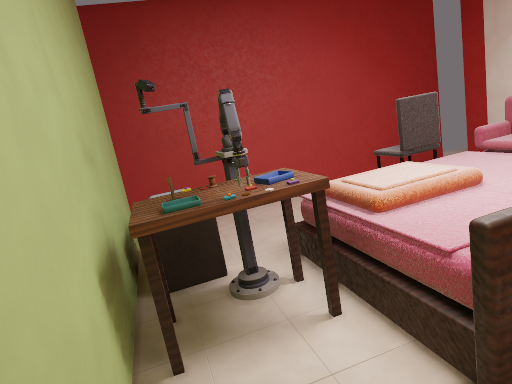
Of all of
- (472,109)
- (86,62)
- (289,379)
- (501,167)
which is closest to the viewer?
(289,379)

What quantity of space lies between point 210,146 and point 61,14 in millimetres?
2366

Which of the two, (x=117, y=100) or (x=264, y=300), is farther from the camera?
(x=117, y=100)

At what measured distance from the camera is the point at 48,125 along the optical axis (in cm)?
134.2

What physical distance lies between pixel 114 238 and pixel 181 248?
0.497 metres

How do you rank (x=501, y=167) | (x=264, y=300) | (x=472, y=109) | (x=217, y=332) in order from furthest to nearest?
(x=472, y=109), (x=501, y=167), (x=264, y=300), (x=217, y=332)

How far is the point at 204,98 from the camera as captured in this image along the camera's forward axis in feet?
14.418

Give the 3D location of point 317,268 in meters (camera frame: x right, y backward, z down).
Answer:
(0.457, -2.579, 0.569)

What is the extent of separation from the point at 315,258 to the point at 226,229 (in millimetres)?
1537

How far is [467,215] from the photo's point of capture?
1.781m

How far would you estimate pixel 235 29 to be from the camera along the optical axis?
438.4 centimetres

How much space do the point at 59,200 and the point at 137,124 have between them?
10.375 feet

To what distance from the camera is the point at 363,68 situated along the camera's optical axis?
16.411 ft

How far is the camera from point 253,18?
4.431 metres

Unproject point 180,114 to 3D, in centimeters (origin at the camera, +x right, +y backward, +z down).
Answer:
(-94.4, -433.6, -96.9)

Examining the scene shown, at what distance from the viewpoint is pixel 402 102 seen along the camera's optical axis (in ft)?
11.592

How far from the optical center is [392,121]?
528.0cm

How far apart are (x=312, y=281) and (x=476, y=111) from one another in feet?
13.235

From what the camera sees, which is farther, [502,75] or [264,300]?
[502,75]

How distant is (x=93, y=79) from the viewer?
332.9cm

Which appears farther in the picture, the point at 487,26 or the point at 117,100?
the point at 487,26

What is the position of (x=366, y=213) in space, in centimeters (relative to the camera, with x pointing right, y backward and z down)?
(66.8, -209.6, 13.0)

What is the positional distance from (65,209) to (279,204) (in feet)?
11.307
